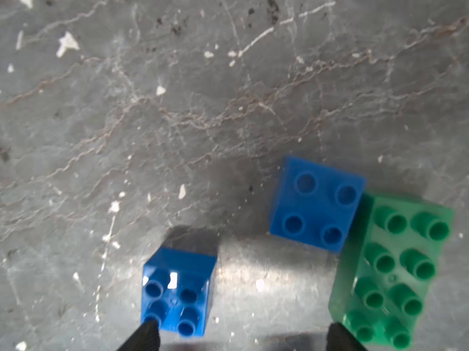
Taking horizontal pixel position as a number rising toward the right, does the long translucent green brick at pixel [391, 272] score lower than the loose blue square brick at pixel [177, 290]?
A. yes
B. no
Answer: B. no
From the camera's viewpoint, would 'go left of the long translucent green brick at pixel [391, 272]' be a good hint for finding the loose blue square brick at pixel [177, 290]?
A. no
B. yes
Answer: B. yes
